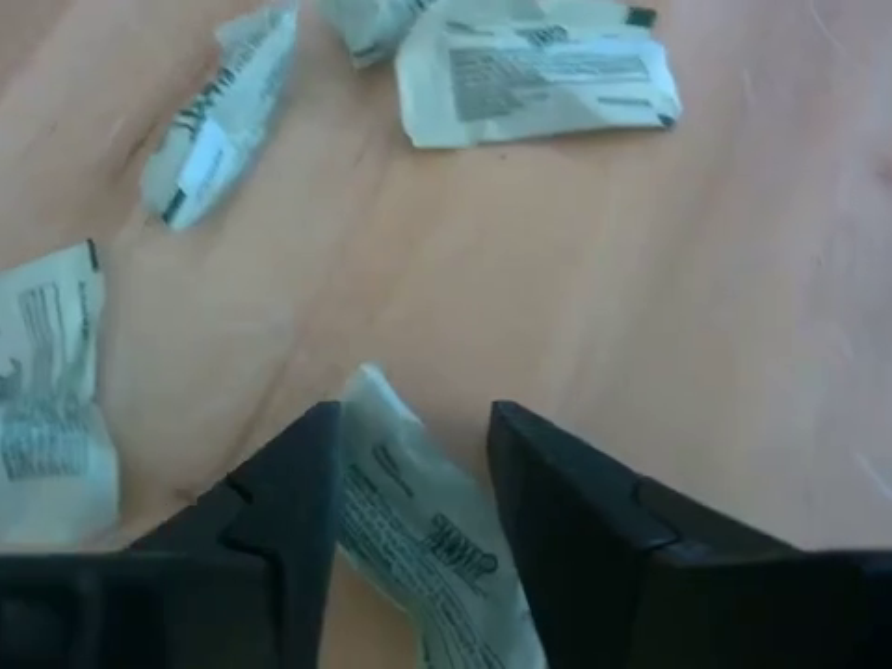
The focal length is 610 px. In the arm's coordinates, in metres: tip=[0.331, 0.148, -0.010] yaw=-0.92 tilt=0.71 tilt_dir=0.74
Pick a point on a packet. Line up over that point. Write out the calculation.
Packet: at (380, 437)
Where the gripper would land: (431, 434)
Error right in the image ≈ -0.009 m
Error up in the image ≈ -0.002 m
Image right, in the arm's axes = (cos(yaw), sin(yaw)) = (cos(-0.92), sin(-0.92)) = (0.606, -0.796)
Image up, in the arm's axes = (-sin(yaw), cos(yaw)) = (0.796, 0.606)
Move = error right · image right + error up · image up = -0.009 · (0.606, -0.796) + (-0.002) · (0.796, 0.606) = (-0.007, 0.006) m
Goal = tip + move = (0.331, 0.148) + (-0.007, 0.006) = (0.324, 0.154) m
Distance to move = √((-0.007)² + 0.006²) = 0.009 m
Already lined up (within 0.02 m)? 0.009 < 0.02, so yes
